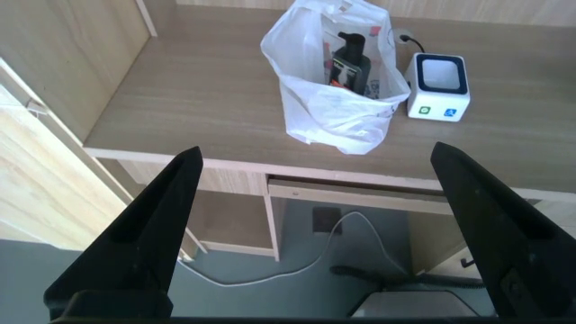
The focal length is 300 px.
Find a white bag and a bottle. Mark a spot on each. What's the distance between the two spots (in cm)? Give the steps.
White bag: pixel (338, 118), depth: about 44.9 cm
Bottle: pixel (351, 63), depth: about 47.8 cm
Gap in the image plane: about 9.7 cm
Depth gap = 47.8 - 44.9 = 2.9 cm
Distance = sqrt(gap in the image plane^2 + depth gap^2) = sqrt(9.7^2 + 2.9^2) = 10.1 cm
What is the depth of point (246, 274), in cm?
106.3
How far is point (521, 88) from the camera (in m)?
0.588
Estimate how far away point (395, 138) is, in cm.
51.9
